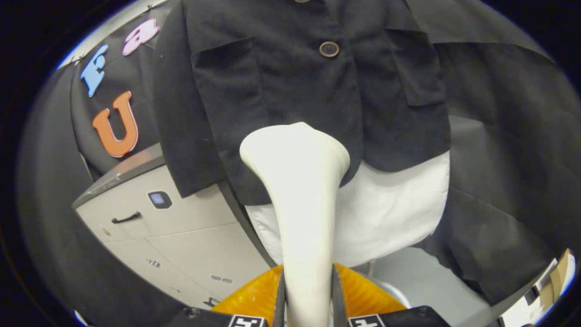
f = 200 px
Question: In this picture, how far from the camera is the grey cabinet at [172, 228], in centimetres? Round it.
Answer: It's roughly 31 centimetres from the lens.

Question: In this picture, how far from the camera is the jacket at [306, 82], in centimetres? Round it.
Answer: It's roughly 21 centimetres from the lens.

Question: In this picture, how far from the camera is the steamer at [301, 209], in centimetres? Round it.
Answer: It's roughly 13 centimetres from the lens.

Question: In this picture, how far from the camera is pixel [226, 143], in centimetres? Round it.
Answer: It's roughly 23 centimetres from the lens.

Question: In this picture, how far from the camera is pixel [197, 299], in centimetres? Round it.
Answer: It's roughly 44 centimetres from the lens.

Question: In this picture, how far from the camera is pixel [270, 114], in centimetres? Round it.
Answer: It's roughly 22 centimetres from the lens.

